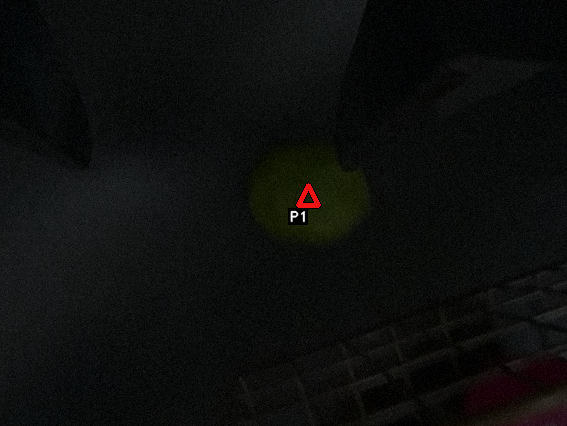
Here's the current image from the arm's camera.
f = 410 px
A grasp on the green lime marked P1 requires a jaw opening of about 5 cm.
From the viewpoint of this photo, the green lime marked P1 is 17 cm away.
